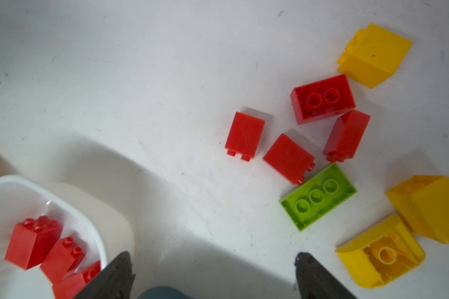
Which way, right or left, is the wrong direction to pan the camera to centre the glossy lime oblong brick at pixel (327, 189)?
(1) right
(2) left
2
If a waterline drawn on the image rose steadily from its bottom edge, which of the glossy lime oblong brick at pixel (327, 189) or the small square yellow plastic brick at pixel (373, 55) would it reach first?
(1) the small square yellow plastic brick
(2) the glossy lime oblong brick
2
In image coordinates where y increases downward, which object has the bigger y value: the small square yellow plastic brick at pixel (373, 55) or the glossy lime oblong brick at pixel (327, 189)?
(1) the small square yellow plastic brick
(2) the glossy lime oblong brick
2
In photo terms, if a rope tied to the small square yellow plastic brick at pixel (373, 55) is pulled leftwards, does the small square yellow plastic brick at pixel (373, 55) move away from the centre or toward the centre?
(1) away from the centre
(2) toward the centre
2
